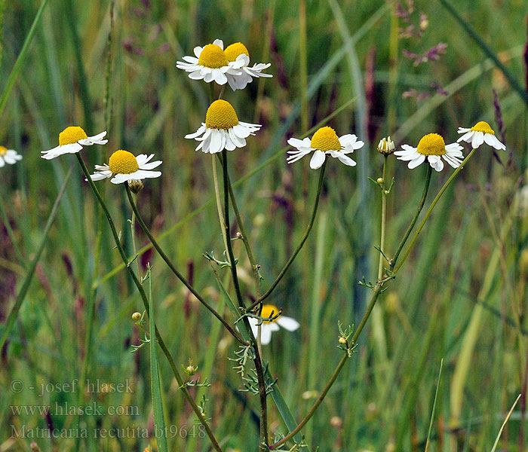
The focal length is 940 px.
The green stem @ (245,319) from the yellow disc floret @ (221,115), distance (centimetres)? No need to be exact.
6
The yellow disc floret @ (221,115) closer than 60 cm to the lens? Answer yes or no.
yes
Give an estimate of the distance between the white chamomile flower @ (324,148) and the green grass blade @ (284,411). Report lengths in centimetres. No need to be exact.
8
